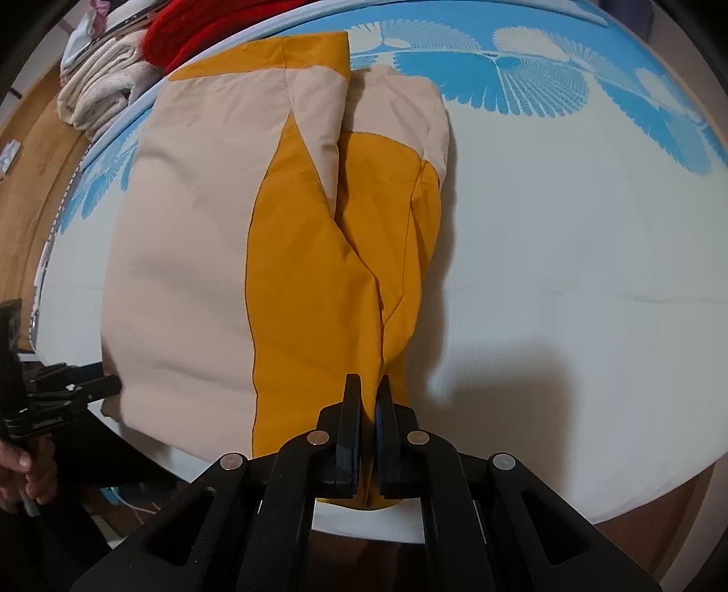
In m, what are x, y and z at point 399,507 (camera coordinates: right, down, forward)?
(0.022, 0.126, 0.146)

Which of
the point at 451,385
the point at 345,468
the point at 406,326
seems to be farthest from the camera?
the point at 451,385

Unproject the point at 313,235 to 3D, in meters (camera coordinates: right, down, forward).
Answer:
(-0.025, -0.036, 0.136)

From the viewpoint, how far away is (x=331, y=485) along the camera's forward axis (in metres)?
0.07

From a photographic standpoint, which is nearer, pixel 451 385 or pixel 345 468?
pixel 345 468

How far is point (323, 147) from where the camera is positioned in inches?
6.06

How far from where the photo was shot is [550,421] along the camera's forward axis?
13.7 cm

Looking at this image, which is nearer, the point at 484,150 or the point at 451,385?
the point at 451,385

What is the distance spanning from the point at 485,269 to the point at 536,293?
0.124ft

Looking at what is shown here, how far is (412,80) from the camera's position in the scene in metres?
0.19

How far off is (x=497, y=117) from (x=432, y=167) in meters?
0.13

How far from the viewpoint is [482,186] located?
181 mm

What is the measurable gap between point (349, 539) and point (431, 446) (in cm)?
14.3

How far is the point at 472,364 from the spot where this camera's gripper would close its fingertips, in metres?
0.07

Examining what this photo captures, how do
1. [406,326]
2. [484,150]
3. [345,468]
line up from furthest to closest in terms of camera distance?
[484,150]
[406,326]
[345,468]

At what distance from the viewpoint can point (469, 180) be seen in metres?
0.18

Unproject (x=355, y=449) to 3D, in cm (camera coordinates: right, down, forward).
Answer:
(-0.3, 4.0, 7.3)

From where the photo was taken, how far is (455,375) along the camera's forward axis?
0.16 meters

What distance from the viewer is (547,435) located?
0.14 metres

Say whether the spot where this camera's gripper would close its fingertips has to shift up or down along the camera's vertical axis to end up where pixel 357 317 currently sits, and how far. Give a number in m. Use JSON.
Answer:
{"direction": "up", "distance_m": 0.033}

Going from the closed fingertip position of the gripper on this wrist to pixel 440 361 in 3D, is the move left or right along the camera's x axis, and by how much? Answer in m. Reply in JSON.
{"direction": "right", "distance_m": 0.044}

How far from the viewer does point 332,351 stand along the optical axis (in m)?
0.12

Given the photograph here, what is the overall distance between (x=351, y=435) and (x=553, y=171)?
235 mm

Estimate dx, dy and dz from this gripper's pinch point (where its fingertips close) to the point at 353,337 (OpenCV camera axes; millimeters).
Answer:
(-6, -24, -10)

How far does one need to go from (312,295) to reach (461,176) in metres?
0.15

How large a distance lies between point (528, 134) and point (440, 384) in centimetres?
22.4

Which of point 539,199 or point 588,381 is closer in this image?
point 588,381
